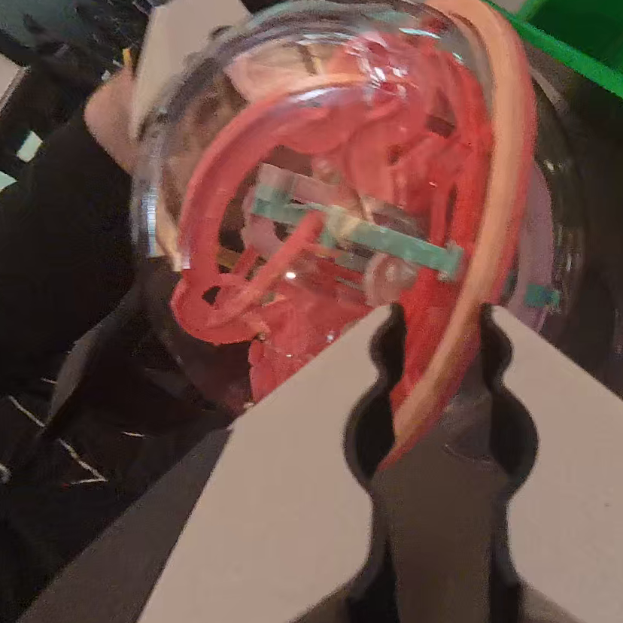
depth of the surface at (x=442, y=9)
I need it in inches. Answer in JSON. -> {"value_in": 7.3}
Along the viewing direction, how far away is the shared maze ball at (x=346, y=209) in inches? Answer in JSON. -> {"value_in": 6.4}
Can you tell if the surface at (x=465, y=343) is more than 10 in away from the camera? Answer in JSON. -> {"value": false}
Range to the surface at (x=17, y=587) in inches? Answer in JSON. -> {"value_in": 14.0}
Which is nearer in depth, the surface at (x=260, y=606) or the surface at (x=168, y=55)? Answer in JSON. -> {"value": "surface at (x=260, y=606)"}
